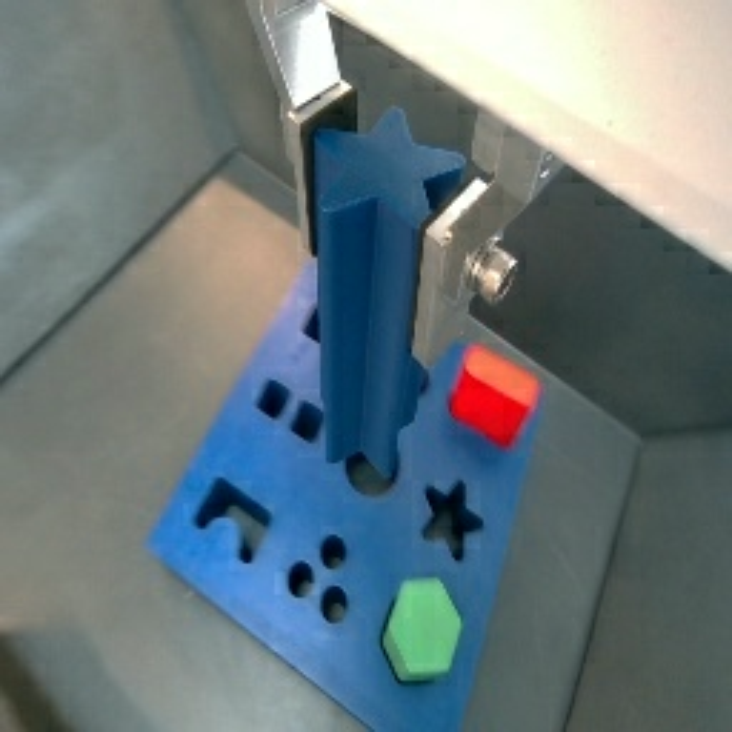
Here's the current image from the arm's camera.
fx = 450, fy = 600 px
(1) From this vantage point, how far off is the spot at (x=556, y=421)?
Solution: 417 mm
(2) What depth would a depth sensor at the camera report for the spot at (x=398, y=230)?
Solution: 114 mm
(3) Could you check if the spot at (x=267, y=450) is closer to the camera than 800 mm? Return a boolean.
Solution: True
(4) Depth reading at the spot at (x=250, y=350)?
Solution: 438 mm
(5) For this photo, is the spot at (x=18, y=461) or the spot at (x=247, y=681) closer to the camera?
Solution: The spot at (x=247, y=681)
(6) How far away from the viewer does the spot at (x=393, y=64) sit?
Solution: 396 mm
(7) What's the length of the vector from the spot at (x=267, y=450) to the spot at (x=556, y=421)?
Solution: 266 mm
